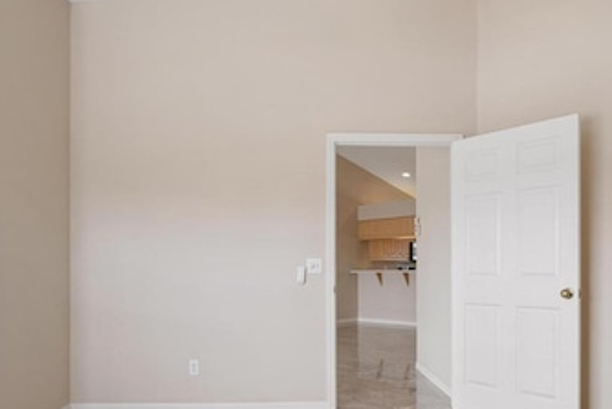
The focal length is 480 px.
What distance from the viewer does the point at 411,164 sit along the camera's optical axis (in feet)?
28.7

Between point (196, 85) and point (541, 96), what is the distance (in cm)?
262

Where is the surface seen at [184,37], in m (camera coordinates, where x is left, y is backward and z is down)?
(0.95, -4.04, -1.27)

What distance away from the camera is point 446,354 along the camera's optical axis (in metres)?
4.23

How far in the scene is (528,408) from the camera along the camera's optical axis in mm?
3164

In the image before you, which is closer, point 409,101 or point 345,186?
point 409,101

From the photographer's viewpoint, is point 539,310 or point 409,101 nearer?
point 539,310

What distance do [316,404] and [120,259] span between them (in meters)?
1.92

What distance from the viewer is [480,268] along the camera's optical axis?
3567 mm

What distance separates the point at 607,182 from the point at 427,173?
182 cm

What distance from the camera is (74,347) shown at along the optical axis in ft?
12.1

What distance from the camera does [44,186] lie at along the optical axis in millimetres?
3538

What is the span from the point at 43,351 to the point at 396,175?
7739 mm

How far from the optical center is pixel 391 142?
12.9 ft

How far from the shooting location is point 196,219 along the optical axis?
3830 mm

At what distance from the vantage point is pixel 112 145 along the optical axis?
3910mm

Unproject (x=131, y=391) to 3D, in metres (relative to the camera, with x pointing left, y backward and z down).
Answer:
(1.37, -3.65, 1.48)

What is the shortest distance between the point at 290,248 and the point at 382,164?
5.65 meters

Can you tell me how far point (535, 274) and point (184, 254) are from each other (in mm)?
2608

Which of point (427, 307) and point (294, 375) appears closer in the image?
point (294, 375)

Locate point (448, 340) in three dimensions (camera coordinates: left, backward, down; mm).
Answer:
(-1298, -4226, 1246)

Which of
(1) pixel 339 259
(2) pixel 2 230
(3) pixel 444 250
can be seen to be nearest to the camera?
(2) pixel 2 230

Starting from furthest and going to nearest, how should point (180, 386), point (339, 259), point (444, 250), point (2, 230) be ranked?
point (339, 259) > point (444, 250) > point (180, 386) > point (2, 230)
